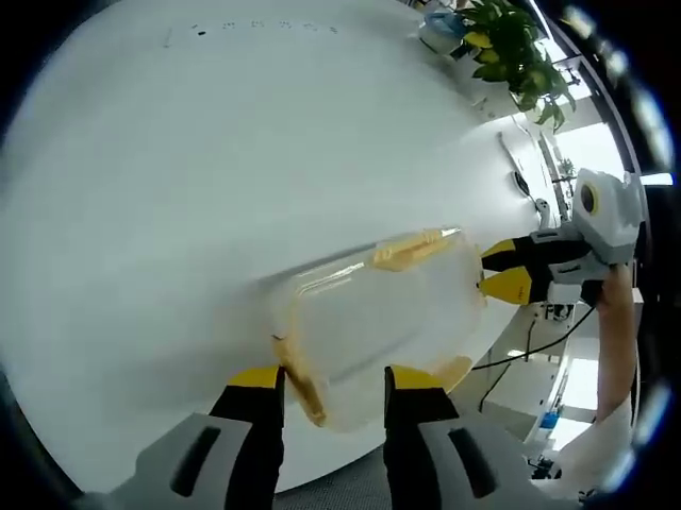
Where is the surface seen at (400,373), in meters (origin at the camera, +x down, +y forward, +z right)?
(0.054, 0.097, 0.031)

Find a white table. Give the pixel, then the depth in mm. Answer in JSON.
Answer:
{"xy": [213, 159], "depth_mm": 154}

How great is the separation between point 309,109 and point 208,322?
0.723ft

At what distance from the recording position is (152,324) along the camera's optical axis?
12.6 centimetres

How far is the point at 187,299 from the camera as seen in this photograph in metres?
0.14

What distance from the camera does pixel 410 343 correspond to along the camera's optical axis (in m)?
0.23

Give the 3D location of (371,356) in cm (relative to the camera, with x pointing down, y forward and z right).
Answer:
(9.3, 20.7, 3.4)

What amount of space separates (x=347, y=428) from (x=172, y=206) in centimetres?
26.6

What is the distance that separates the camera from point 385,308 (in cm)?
21.7

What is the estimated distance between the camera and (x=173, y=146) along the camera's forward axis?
0.449 feet

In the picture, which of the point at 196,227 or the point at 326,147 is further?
the point at 326,147

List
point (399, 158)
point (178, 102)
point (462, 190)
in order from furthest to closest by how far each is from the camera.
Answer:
point (462, 190) > point (399, 158) > point (178, 102)

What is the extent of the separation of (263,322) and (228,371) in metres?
0.05

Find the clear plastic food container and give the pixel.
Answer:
[372,319]

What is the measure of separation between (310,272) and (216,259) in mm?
77

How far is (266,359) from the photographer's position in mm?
164

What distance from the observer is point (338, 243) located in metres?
0.20

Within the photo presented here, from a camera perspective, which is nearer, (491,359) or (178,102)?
(178,102)

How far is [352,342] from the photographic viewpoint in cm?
19.9
